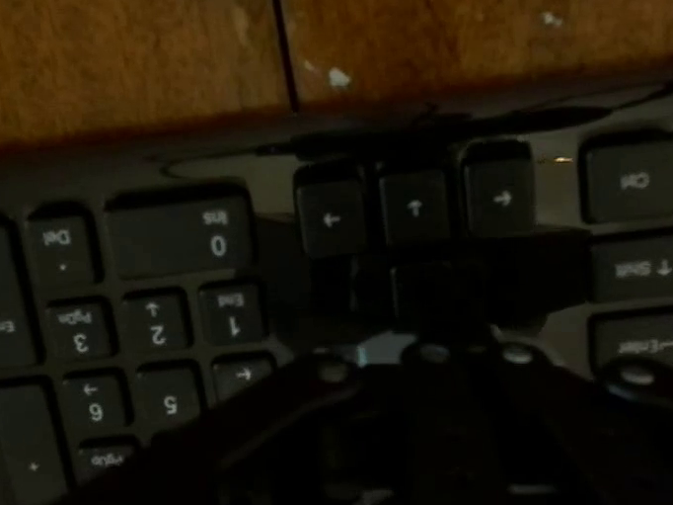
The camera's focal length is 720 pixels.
- How far does the camera sit from the arrow keys? Roughly is fine.
- It's 16 cm away.
